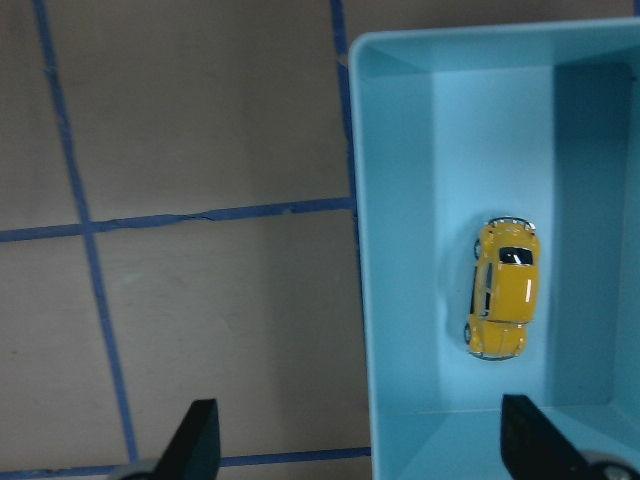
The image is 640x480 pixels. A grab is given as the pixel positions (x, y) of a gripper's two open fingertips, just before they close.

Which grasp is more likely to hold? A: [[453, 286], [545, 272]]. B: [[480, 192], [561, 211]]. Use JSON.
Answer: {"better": "A", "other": "misses"}

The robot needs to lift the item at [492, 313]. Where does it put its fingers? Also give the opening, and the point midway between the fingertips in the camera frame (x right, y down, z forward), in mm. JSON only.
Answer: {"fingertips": [[456, 287], [541, 293]], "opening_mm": 74, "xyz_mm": [152, 47, 407]}

